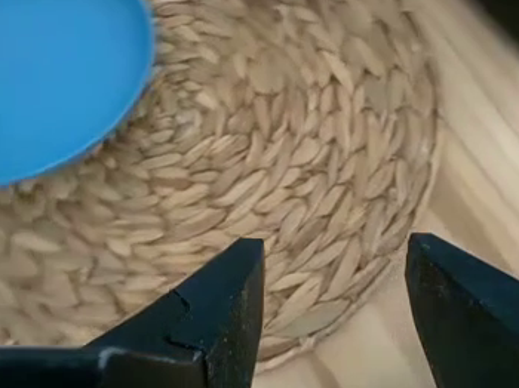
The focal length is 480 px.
[request] I'd like the distance from the camera to the blue plate at x=0, y=77.
[reply] 0.348 m
[request] Relative to my fingertips, how far to the side is the blue plate at x=0, y=77?
[reply] 0.227 m left
